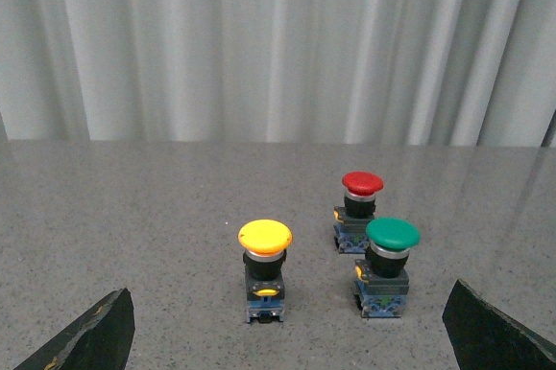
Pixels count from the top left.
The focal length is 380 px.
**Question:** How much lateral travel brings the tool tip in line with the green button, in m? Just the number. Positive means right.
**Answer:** 0.098

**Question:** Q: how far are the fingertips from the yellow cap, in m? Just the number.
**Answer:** 0.176

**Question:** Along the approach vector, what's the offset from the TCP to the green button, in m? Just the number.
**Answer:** 0.156

